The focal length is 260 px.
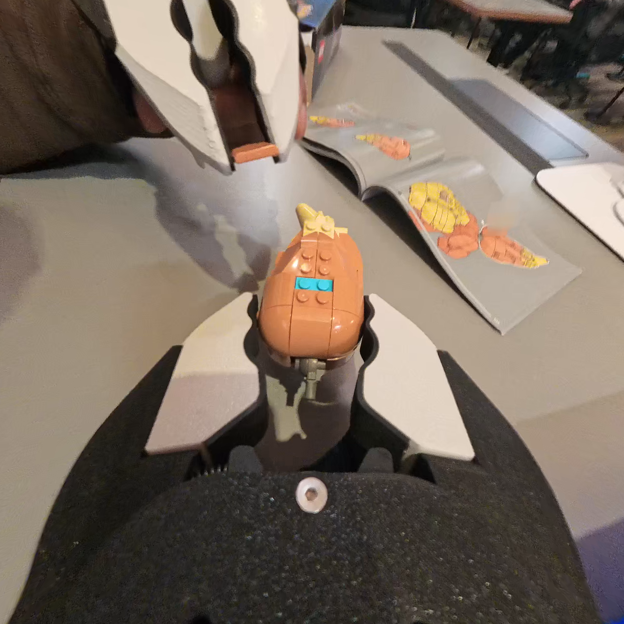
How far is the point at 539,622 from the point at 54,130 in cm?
36.0

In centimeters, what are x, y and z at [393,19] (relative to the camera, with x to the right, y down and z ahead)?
(50.8, -183.3, 164.0)

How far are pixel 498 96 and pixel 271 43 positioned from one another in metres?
0.560

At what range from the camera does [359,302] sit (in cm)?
11.5

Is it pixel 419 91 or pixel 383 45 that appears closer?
pixel 419 91

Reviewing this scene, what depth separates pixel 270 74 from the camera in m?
0.098

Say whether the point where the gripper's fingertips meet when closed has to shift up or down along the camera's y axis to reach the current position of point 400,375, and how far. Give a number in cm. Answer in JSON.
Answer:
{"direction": "down", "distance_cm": 2.8}

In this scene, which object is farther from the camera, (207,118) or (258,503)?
(207,118)

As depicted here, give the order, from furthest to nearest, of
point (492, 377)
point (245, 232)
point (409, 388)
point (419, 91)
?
1. point (419, 91)
2. point (245, 232)
3. point (492, 377)
4. point (409, 388)

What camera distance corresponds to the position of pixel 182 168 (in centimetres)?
27.0

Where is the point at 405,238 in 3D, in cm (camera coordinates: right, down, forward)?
(8.9, -7.1, 25.0)

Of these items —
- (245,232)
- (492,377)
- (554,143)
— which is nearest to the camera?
(492,377)

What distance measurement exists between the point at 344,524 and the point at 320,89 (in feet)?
1.693

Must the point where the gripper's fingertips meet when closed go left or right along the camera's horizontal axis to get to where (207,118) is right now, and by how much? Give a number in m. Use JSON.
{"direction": "left", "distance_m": 0.037}

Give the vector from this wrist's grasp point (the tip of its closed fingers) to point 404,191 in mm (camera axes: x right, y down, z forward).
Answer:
(84, -101, 92)

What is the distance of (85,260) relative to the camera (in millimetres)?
201

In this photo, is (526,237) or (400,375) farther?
(526,237)

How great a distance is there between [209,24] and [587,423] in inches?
12.70

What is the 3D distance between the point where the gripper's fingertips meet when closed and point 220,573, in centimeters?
11.6

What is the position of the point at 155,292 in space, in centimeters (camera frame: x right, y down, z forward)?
(-11.5, -1.4, 19.3)

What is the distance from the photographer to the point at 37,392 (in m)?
0.152

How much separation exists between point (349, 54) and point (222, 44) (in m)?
0.507

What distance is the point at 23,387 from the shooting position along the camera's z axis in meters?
0.152

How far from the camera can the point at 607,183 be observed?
331 millimetres

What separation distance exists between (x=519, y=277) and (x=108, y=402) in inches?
12.84

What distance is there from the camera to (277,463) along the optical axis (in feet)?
0.478

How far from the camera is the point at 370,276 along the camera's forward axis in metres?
0.221
